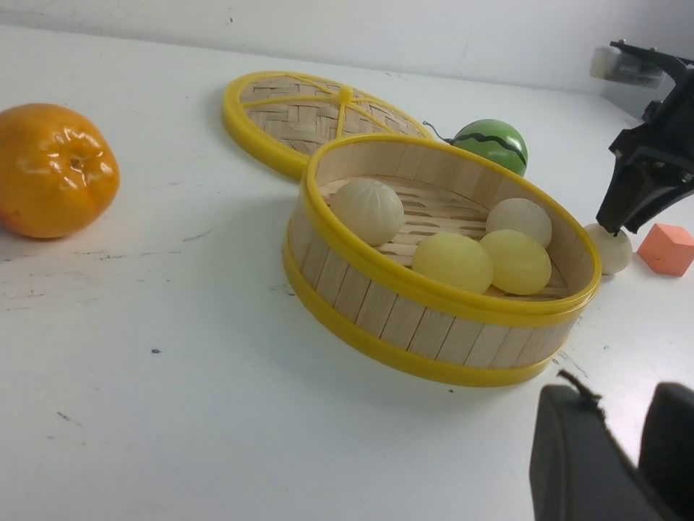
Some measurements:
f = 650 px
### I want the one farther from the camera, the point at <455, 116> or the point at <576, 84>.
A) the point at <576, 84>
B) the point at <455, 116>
A)

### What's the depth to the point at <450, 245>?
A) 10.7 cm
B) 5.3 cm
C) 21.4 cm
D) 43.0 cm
D)

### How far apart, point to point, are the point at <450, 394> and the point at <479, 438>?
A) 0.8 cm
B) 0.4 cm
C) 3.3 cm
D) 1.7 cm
C)

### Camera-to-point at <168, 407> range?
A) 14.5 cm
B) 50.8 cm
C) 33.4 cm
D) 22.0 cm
C)

